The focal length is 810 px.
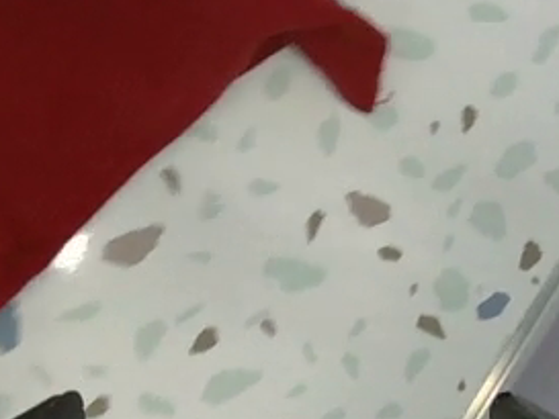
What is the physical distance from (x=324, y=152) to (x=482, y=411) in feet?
0.52

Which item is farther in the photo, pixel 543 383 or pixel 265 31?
pixel 543 383

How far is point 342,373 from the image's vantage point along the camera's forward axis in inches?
13.14

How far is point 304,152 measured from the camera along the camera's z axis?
0.29 m

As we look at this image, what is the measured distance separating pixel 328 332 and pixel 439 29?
123 mm

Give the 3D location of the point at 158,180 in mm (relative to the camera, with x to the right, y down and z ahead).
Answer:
(-41, -9, 280)

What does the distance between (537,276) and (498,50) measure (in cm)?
10.4

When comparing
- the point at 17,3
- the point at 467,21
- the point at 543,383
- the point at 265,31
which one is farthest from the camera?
the point at 543,383

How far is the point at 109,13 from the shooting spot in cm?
25.3

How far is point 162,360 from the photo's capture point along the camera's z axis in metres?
0.30

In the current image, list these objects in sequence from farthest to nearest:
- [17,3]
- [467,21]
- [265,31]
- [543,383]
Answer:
1. [543,383]
2. [467,21]
3. [265,31]
4. [17,3]

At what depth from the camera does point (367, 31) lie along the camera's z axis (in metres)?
0.28

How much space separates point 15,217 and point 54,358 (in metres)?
0.06

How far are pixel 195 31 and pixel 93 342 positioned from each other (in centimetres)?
11.6

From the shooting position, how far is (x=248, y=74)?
278mm

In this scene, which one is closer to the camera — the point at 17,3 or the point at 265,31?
the point at 17,3

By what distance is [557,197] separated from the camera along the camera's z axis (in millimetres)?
339

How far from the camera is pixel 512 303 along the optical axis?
0.35 m

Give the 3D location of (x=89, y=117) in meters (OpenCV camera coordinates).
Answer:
(-0.060, -0.029, 0.263)

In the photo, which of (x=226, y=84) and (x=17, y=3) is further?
(x=226, y=84)

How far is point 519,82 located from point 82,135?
163 mm

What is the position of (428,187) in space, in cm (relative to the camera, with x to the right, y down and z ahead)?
(5.8, -0.8, 31.6)

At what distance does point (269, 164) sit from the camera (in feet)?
0.96
